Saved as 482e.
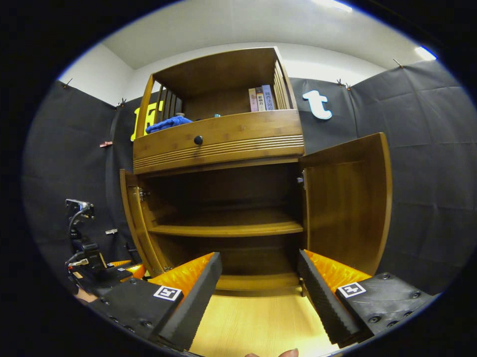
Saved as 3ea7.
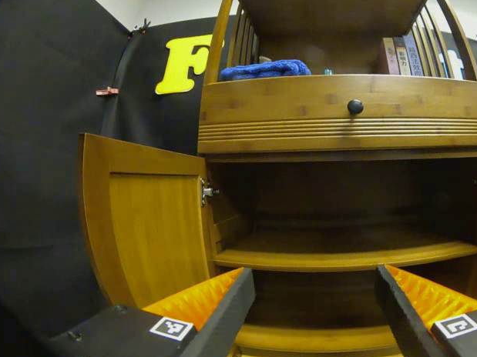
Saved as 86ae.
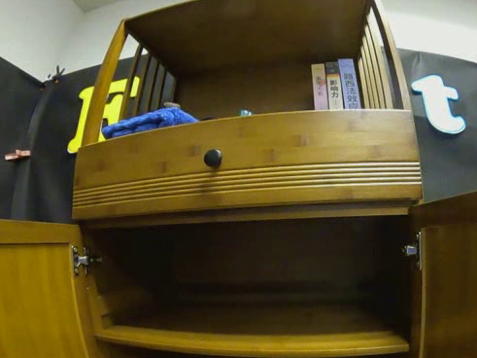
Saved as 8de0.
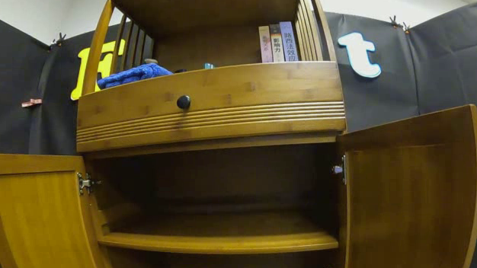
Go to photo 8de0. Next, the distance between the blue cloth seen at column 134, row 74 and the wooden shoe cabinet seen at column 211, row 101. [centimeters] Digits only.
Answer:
22.3
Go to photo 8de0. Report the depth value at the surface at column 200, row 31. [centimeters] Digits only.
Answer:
89.6
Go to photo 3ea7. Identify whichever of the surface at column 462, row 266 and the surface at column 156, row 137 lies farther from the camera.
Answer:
surface at column 156, row 137
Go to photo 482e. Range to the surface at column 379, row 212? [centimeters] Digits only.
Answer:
12.3
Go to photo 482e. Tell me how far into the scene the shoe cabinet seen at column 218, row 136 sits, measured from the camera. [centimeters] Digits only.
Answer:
43.5
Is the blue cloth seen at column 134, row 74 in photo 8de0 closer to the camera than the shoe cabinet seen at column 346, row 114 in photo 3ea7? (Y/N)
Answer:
N
